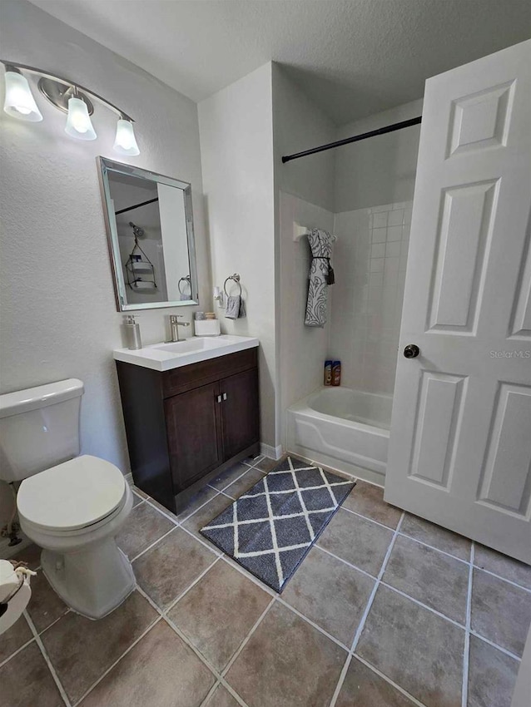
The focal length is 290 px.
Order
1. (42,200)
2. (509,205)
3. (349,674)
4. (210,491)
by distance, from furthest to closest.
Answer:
(210,491)
(42,200)
(509,205)
(349,674)

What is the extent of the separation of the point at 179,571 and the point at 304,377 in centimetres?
148

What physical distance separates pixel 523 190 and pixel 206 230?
1.76m

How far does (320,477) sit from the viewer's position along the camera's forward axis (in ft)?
6.31

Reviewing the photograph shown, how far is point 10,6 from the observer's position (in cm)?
122

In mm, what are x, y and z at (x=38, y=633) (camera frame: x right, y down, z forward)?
(-862, 1063, 1107)

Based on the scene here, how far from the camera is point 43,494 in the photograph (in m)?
1.16

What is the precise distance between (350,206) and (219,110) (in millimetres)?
1163

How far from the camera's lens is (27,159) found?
1317 millimetres

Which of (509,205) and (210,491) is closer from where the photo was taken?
(509,205)

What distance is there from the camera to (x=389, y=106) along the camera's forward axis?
2.06 m

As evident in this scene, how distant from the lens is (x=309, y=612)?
1.14 metres

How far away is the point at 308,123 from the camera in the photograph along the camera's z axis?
200 centimetres

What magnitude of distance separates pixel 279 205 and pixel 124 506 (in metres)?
1.79

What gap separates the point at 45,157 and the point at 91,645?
2.04m

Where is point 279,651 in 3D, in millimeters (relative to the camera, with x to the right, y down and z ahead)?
(47, 1047, 1024)

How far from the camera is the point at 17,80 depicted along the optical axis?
1.19 metres

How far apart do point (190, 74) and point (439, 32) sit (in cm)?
133

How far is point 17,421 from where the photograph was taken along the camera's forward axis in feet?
4.09

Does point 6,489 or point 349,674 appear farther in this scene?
point 6,489

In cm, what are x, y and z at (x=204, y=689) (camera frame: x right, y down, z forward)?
(-20, 108, 93)

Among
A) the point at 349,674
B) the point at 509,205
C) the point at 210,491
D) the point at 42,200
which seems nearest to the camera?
the point at 349,674

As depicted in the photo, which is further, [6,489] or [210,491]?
[210,491]
